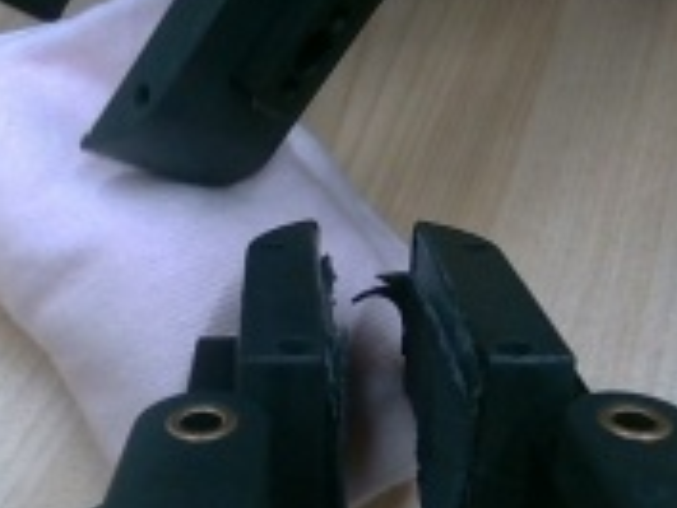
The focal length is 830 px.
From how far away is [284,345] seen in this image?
7.4cm

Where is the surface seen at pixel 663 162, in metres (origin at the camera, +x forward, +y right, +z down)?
(0.157, 0.060, -0.017)

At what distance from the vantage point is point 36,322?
4.25 inches

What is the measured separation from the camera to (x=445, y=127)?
0.158 m

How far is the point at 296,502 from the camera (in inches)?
2.89

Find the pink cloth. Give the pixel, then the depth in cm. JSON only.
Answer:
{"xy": [51, 215], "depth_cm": 10.4}

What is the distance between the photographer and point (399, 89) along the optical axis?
0.534 feet

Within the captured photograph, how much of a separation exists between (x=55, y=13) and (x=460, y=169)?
3.03 inches

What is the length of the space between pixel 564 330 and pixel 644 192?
34mm

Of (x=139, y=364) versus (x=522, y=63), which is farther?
(x=522, y=63)

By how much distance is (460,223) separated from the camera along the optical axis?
146 mm

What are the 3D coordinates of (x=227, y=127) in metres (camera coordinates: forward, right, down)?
(0.103, -0.014, -0.015)

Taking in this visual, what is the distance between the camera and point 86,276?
103mm

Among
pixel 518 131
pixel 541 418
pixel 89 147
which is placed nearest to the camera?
pixel 541 418

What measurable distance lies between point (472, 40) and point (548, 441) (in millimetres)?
116

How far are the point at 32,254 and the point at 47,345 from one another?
15 mm

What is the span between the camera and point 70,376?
11.1 cm

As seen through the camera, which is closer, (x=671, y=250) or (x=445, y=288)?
(x=445, y=288)
